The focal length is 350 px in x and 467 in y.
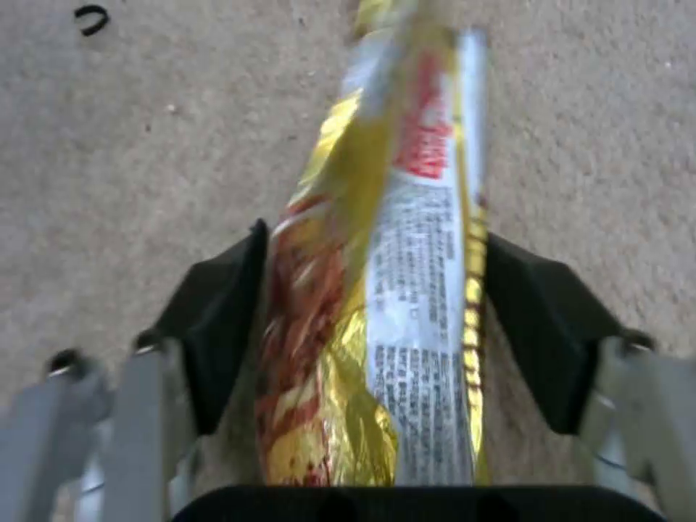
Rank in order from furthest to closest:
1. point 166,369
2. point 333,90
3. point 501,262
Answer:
point 333,90, point 501,262, point 166,369

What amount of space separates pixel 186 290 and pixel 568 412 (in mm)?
102

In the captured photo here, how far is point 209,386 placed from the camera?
8.6cm

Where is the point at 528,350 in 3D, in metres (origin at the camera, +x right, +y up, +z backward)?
(0.052, -0.020, -0.102)

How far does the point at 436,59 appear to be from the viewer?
142 millimetres

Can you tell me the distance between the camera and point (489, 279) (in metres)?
0.121

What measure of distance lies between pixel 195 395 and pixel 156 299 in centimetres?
5.4

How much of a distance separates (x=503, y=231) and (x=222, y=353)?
107mm

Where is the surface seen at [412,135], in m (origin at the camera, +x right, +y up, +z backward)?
(0.023, 0.035, -0.131)

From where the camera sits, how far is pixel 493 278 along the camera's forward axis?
0.391 feet

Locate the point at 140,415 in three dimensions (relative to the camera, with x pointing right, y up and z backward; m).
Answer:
(-0.041, -0.022, -0.068)

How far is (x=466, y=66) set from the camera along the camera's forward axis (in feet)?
0.474

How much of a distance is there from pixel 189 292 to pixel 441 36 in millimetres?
123

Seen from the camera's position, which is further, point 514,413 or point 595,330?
point 514,413

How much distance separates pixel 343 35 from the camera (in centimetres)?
16.6

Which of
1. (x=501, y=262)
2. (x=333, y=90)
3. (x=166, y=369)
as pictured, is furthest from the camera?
(x=333, y=90)

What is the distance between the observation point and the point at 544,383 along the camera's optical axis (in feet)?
0.313

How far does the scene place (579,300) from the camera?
0.092 meters

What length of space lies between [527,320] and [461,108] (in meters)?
0.068

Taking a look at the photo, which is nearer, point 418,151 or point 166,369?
point 166,369

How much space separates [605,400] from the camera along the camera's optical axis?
0.081 m
